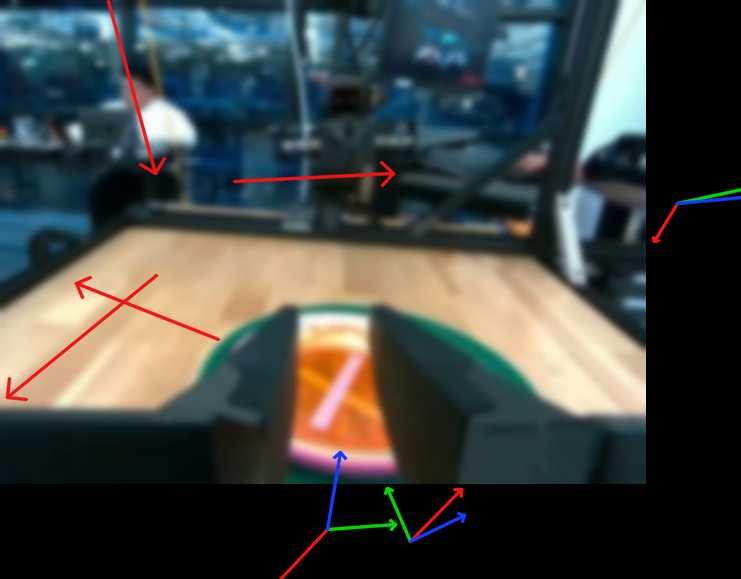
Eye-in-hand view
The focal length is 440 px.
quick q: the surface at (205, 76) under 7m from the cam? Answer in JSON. {"answer": true}
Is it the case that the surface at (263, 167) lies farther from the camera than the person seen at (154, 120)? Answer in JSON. {"answer": true}
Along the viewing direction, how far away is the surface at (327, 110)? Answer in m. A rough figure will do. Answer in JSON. {"answer_m": 0.6}
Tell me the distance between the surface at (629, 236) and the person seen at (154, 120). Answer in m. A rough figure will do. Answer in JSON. {"answer_m": 2.2}
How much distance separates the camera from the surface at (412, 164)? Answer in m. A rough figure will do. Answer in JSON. {"answer_m": 1.1}
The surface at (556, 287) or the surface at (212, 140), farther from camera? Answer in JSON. {"answer": "surface at (212, 140)"}
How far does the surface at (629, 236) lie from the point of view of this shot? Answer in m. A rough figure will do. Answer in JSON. {"answer_m": 1.5}
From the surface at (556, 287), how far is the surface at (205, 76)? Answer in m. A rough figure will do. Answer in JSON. {"answer_m": 3.2}
